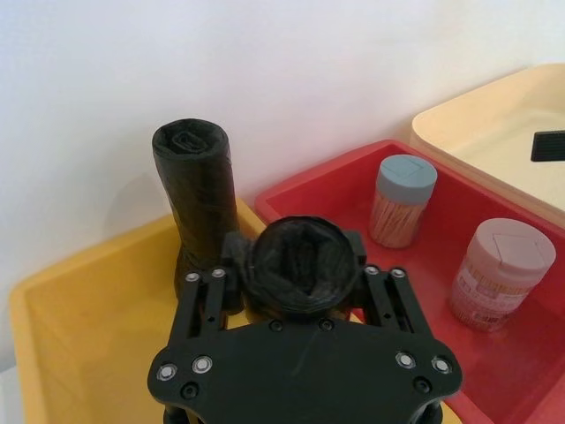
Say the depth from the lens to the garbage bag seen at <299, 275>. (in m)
~0.139 m.

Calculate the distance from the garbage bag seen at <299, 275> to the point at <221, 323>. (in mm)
~36 mm.

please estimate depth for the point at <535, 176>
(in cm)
~43.6 cm.

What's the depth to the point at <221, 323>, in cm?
~13.4 cm.

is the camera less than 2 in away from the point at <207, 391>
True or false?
False.

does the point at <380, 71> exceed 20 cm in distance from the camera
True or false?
True.

